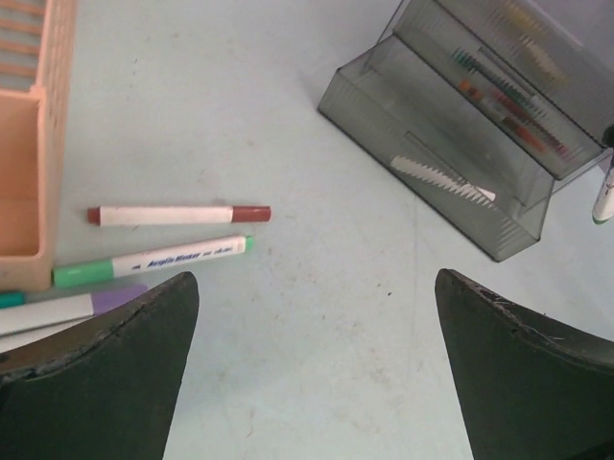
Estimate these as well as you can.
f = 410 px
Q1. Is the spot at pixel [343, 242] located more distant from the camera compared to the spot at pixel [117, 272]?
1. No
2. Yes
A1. 2.

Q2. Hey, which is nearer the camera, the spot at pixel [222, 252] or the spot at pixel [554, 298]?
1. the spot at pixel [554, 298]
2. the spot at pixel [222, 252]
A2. 2.

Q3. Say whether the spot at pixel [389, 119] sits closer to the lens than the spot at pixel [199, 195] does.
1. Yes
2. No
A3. 2.

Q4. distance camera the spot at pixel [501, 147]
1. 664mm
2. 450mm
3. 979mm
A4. 2.

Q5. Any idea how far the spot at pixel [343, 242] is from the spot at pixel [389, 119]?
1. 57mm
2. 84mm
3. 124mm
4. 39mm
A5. 3.

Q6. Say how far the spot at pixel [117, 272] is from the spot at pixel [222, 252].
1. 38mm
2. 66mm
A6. 2.

